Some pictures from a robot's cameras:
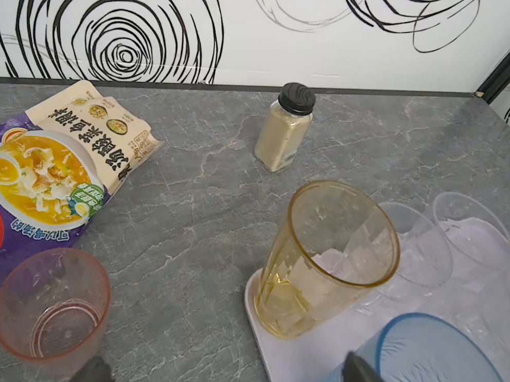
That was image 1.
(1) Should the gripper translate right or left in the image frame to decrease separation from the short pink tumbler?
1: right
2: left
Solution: 2
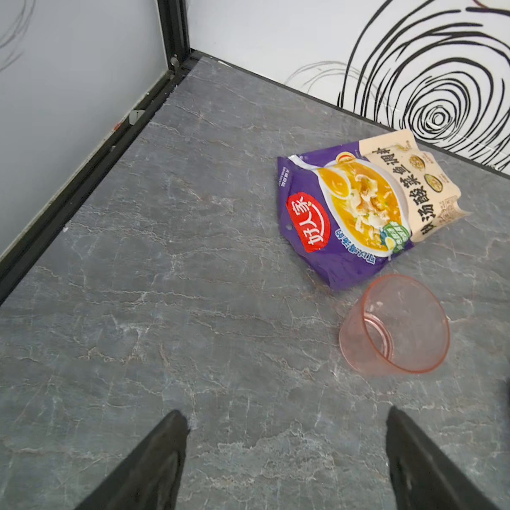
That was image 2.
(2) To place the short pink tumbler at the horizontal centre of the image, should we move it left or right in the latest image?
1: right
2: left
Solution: 2
